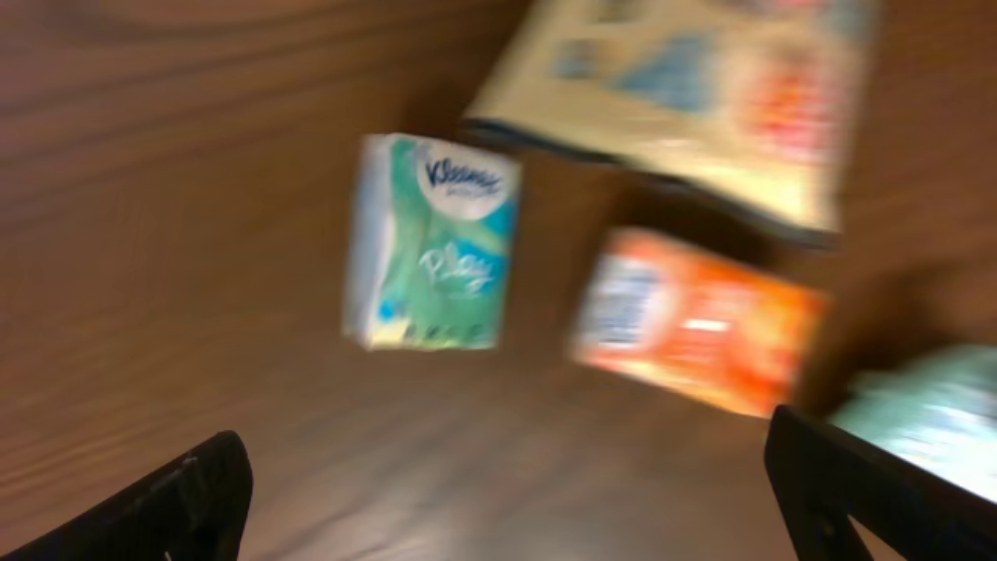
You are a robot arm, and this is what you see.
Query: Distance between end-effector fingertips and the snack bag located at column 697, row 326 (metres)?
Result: 0.122 metres
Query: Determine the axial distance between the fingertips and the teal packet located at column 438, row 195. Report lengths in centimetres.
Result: 10.5 centimetres
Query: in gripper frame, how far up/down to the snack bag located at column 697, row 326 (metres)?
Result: 0.023 metres down
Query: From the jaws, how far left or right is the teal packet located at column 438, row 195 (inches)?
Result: 0.8 inches to the left
